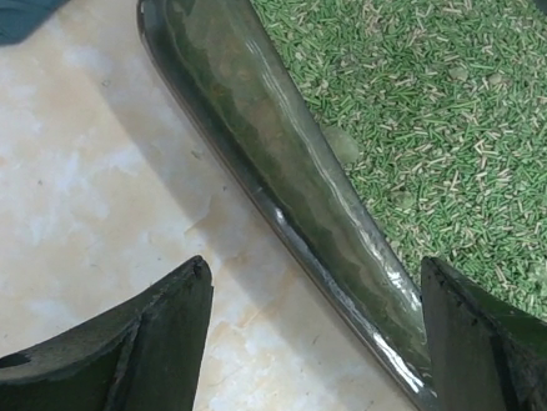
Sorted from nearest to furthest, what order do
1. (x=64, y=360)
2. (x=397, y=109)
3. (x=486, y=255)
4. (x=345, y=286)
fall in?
(x=64, y=360) → (x=345, y=286) → (x=486, y=255) → (x=397, y=109)

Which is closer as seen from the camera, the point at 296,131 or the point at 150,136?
the point at 296,131

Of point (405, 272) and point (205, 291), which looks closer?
point (205, 291)

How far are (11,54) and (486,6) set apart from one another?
0.279m

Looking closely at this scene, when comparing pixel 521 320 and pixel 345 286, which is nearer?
pixel 521 320

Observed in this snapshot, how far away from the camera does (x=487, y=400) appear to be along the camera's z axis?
8.9 centimetres

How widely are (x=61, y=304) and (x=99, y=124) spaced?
9.7 cm

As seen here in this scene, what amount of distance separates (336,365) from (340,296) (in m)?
0.084

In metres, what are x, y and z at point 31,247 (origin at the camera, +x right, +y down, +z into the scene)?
(-0.124, 0.022, 0.261)

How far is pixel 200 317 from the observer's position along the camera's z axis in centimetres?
13.6

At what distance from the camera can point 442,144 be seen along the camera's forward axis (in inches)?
10.71

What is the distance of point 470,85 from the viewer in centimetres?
28.0

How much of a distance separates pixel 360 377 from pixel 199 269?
0.183 m

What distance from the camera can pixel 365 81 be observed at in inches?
11.32

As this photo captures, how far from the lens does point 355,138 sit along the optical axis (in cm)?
27.6

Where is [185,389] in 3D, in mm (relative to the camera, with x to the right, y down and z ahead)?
(-22, 45, 122)

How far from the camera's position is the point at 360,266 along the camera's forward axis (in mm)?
200

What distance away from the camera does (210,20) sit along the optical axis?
0.185 meters

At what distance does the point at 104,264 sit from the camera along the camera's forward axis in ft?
0.873

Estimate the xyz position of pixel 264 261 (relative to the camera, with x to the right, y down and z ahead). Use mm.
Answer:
(-5, 32, 279)

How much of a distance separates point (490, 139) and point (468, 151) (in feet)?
0.047

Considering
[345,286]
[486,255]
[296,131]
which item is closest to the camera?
[296,131]

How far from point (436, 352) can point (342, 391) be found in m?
0.168
